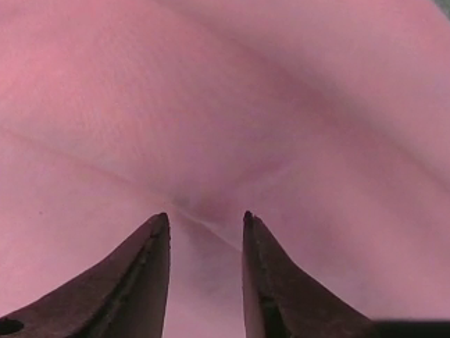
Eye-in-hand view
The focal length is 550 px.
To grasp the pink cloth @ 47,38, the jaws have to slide left.
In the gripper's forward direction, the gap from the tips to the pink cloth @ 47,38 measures 1.0 in.
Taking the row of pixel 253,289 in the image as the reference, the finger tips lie above it.
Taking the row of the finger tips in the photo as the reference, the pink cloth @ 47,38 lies above it.
